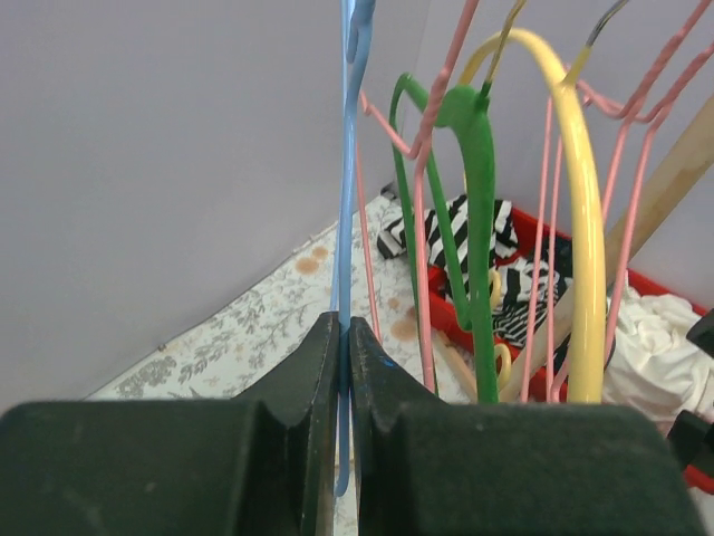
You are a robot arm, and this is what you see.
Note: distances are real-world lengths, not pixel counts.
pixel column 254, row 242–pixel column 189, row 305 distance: 13.8 centimetres
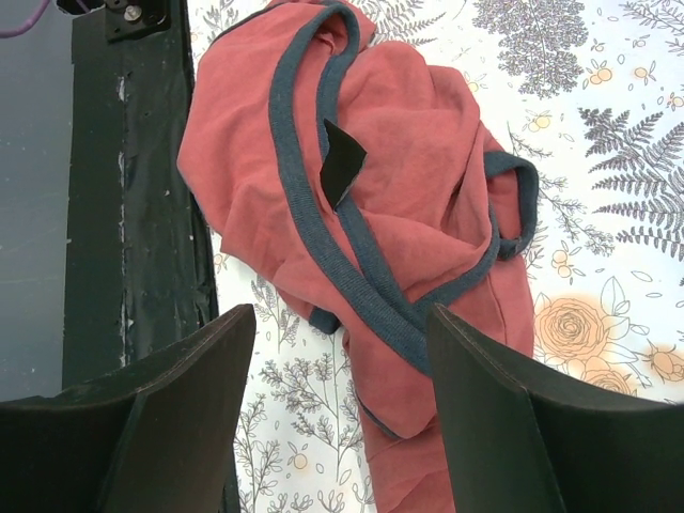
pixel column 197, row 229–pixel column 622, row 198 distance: 31.9 centimetres
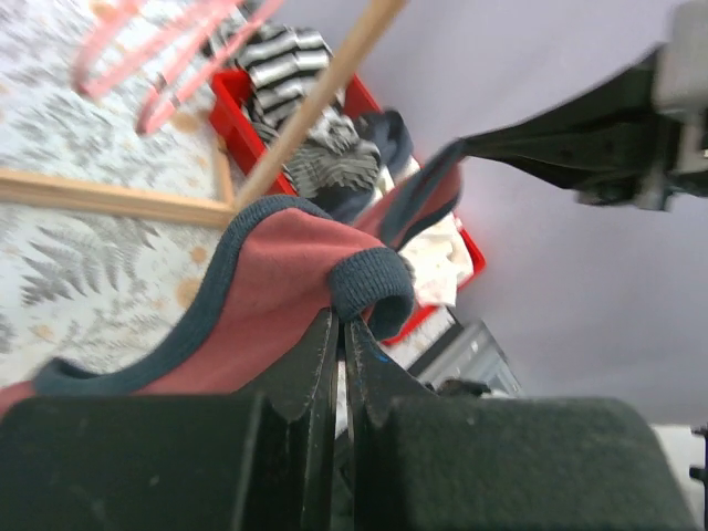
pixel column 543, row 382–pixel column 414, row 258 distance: 36.3 centimetres
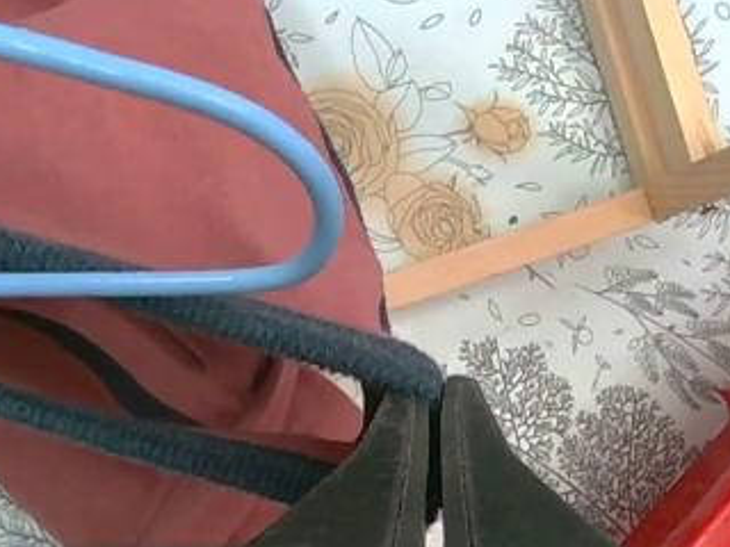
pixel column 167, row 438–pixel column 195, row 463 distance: 0.6 centimetres
